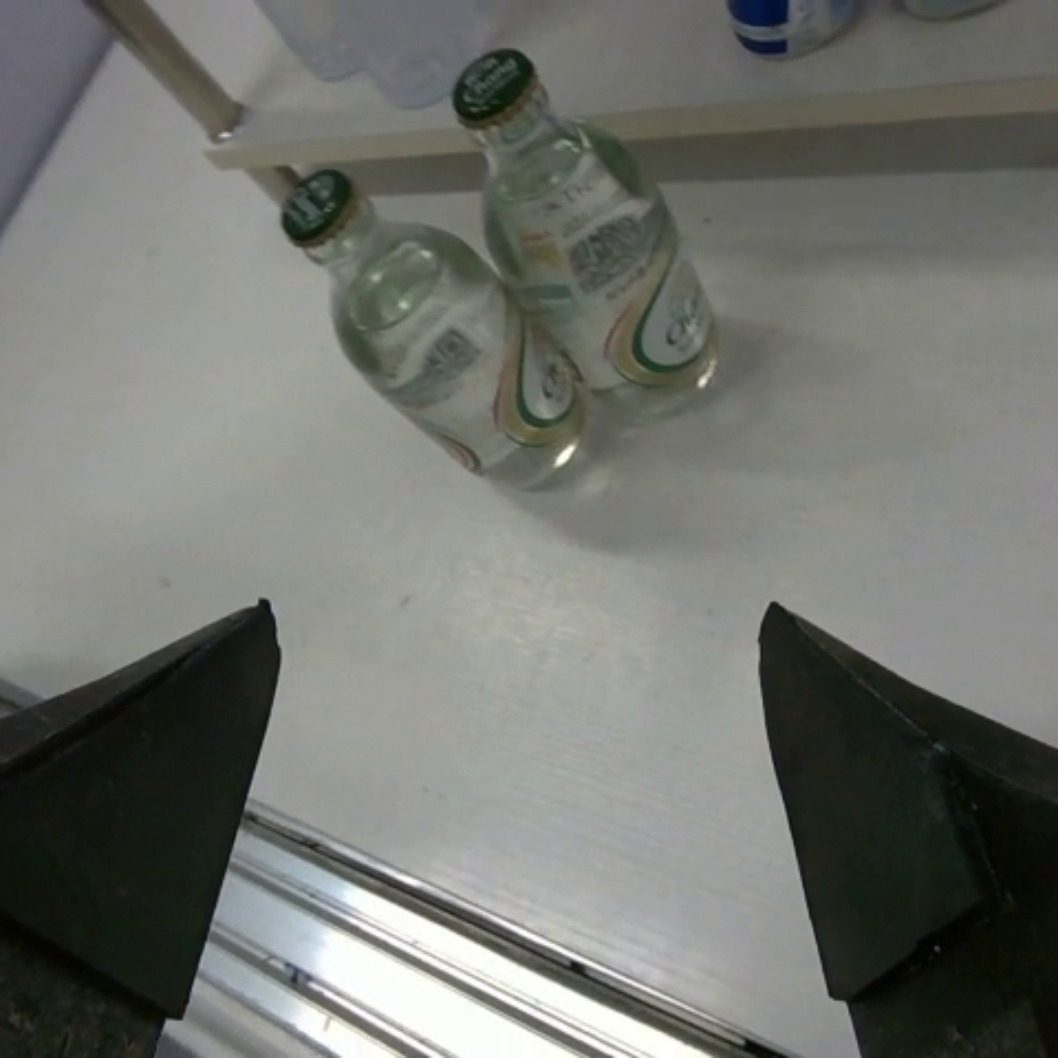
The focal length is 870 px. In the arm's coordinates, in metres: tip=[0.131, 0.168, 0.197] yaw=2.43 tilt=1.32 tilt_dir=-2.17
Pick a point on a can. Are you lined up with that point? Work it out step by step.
Can: at (799, 38)
Going straight down, the gripper lands at: (759, 776)
Gap right in the picture ≈ 0.058 m
Gap up in the picture ≈ 0.269 m
Picture right, in the arm's axes = (cos(yaw), sin(yaw)) = (cos(2.43), sin(2.43)) = (-0.757, 0.653)
Picture up, in the arm's axes = (-sin(yaw), cos(yaw)) = (-0.653, -0.757)
Move = gap right × picture right + gap up × picture up = 0.058 × (-0.757, 0.653) + 0.269 × (-0.653, -0.757) = (-0.220, -0.166) m
Target = tip + move = (0.131, 0.168) + (-0.220, -0.166) = (-0.089, 0.002) m
Length of the move = √((-0.220)² + (-0.166)²) = 0.276 m
Lined up (within 0.02 m)? 0.276 ≥ 0.02, so no
